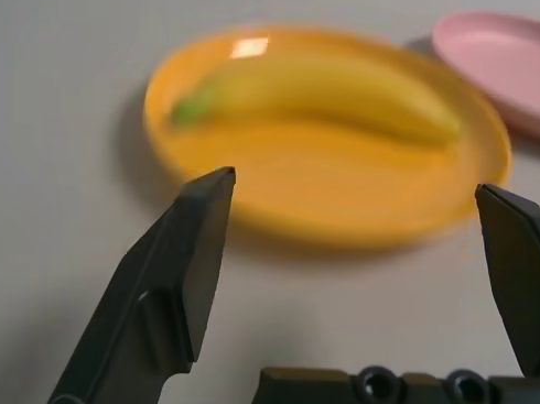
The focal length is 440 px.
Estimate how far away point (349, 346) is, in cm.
15.8
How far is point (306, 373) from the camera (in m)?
0.062
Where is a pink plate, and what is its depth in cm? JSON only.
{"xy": [532, 66], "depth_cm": 33.5}
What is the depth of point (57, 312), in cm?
15.4
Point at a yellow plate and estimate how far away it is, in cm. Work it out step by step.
Pixel: (319, 183)
Endpoints: (145, 103), (508, 171)
Apparent size = √((508 − 145)² + (171 − 103)²) = 369 px
Actual size ≈ 19.0 cm
Depth = focal length × actual size ÷ apparent size = 440 × 19.0 ÷ 369 = 22.7 cm
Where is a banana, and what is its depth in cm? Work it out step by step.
Pixel: (348, 89)
Endpoints: (197, 86), (447, 104)
Apparent size = √((447 − 197)² + (104 − 86)²) = 251 px
Actual size ≈ 15.0 cm
Depth = focal length × actual size ÷ apparent size = 440 × 15.0 ÷ 251 = 26.3 cm
